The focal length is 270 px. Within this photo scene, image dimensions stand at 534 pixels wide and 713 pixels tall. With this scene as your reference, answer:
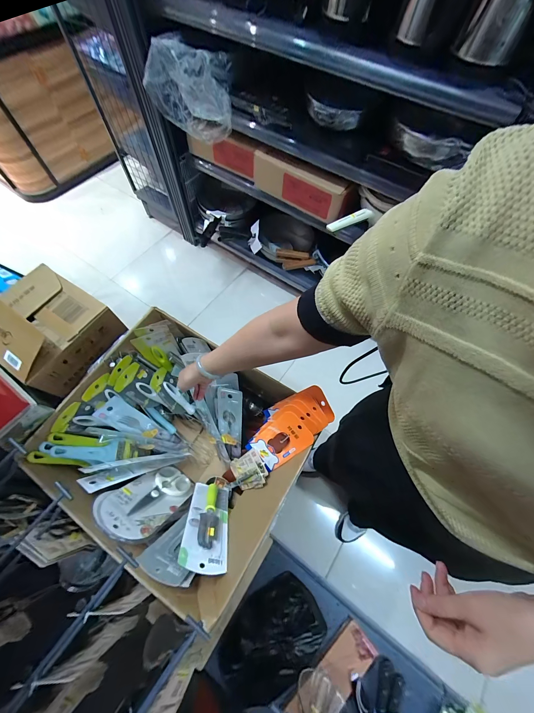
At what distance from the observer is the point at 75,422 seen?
1.909ft

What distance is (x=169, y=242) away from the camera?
1.733 m

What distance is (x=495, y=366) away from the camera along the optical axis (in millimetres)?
181

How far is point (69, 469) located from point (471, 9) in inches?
50.78

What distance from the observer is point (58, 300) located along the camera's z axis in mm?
592

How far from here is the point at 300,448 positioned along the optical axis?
527 mm

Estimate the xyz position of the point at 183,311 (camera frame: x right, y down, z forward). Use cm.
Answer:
(-49.4, -26.3, 156.7)

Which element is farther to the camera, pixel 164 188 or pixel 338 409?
pixel 164 188

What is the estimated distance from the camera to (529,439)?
7.17 inches

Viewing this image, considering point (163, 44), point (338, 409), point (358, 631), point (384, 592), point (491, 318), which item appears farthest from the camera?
point (384, 592)

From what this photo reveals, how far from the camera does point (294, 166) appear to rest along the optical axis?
1.015 meters

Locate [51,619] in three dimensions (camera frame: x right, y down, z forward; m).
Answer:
(-0.533, 0.650, 0.658)

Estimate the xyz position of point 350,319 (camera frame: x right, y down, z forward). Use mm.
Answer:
(86, -39, 277)

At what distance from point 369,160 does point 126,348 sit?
89.2cm

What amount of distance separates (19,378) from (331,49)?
1120 mm

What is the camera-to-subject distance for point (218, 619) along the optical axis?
40.8cm

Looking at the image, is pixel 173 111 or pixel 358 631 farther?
pixel 173 111

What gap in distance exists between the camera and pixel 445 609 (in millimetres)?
285

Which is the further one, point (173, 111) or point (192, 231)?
point (192, 231)

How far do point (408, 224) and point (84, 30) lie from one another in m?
1.766

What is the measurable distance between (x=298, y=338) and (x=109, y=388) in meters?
0.489

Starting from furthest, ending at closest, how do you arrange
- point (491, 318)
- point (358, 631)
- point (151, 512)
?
point (358, 631) → point (151, 512) → point (491, 318)

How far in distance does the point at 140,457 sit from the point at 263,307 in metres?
1.130
